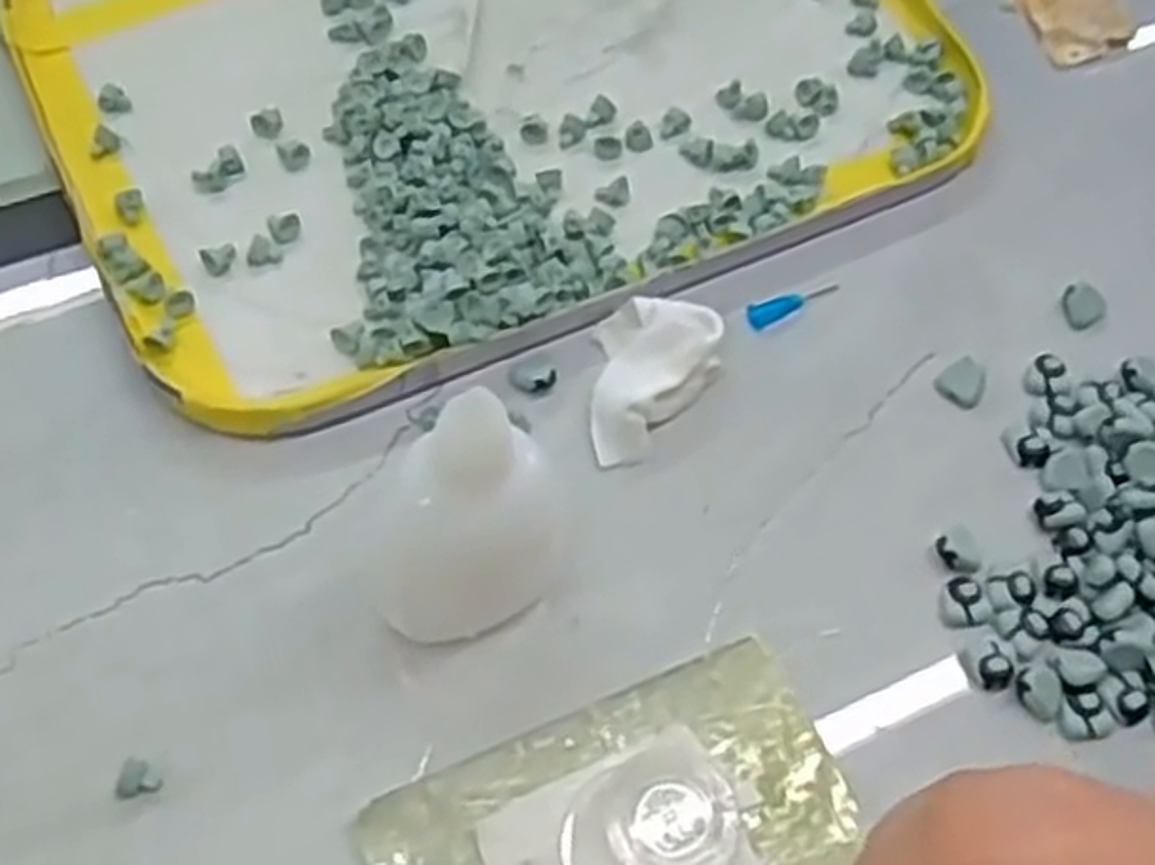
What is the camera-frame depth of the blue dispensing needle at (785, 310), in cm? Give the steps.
Opposite edges: (746, 317), (837, 289)
Physical size across the line of sight ~ 2.7 cm
Size in the image = sqrt((837 - 746)**2 + (317 - 289)**2) = 95 px
Focal length ~ 1260 px
Distance from the camera = focal length * physical size / size in the image = 1260 * 2.7 / 95 = 35.8 cm
